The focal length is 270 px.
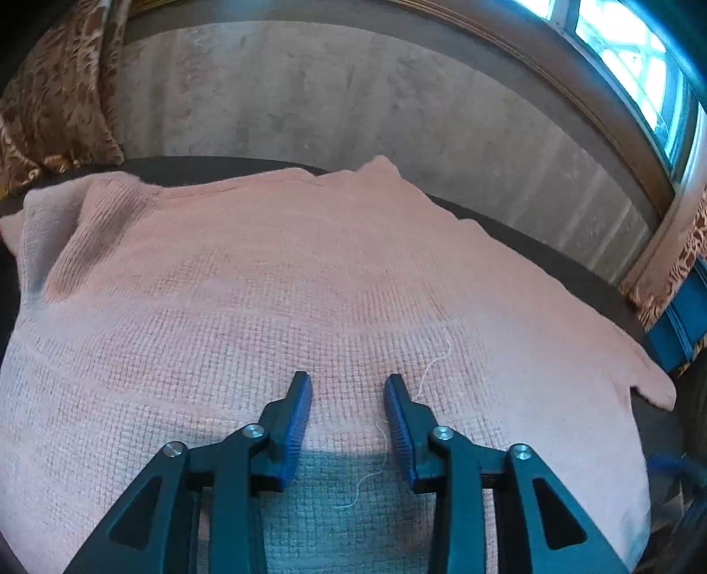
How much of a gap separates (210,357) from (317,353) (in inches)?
2.06

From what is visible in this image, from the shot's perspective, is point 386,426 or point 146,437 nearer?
point 146,437

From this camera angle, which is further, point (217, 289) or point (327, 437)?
point (217, 289)

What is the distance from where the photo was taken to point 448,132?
0.356 meters

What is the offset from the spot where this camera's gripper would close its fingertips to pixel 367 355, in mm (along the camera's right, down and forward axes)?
(9, -8, 8)

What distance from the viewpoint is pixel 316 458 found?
97 millimetres

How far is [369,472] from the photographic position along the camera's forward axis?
0.320ft

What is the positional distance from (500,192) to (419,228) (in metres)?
0.315

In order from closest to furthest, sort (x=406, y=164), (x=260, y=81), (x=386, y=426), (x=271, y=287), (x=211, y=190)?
(x=386, y=426)
(x=271, y=287)
(x=211, y=190)
(x=260, y=81)
(x=406, y=164)

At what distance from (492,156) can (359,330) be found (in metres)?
0.430

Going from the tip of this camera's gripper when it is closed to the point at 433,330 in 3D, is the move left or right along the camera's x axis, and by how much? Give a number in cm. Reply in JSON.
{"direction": "right", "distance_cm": 5.1}

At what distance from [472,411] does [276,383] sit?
0.101m

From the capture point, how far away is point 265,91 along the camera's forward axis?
29.5cm

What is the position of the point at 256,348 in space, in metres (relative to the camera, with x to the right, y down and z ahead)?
(-0.045, 0.022, 0.123)

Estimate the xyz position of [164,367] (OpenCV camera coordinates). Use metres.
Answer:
(-0.087, 0.030, 0.103)

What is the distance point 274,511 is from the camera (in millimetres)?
77

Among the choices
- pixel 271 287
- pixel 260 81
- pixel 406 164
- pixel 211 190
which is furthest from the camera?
pixel 406 164

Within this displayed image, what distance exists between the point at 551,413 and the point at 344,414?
148 millimetres

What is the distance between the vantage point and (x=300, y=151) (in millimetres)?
374

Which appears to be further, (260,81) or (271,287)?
(260,81)

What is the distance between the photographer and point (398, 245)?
8.49 inches

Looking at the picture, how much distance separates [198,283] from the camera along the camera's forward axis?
5.47 inches

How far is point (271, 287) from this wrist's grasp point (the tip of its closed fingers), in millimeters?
66

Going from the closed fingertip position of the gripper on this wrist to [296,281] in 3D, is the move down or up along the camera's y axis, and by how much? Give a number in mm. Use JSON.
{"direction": "up", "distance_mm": 47}

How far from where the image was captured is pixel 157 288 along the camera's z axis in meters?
0.129

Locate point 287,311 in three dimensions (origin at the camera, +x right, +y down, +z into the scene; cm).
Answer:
(-3.3, 0.5, 14.3)

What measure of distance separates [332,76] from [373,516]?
0.467m
